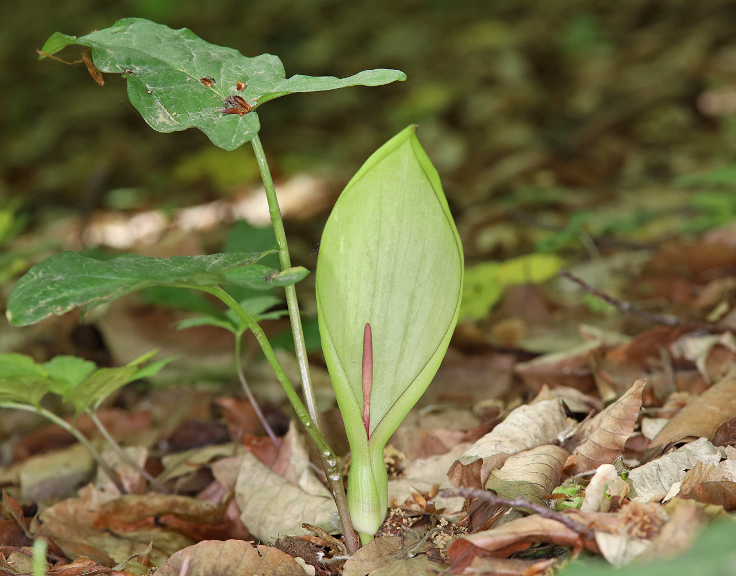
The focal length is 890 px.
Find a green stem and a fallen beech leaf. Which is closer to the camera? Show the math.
Green stem: at (288, 288), depth ≈ 38.3 cm
Fallen beech leaf: at (515, 539), depth ≈ 33.0 cm
Compare the depths: 33.0 < 38.3
Answer: fallen beech leaf
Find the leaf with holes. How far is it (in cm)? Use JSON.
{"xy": [199, 79], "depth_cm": 37.4}
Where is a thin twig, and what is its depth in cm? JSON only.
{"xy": [637, 310], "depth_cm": 54.3}
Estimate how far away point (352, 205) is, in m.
0.369
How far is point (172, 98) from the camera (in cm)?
36.9
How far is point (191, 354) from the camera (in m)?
0.706
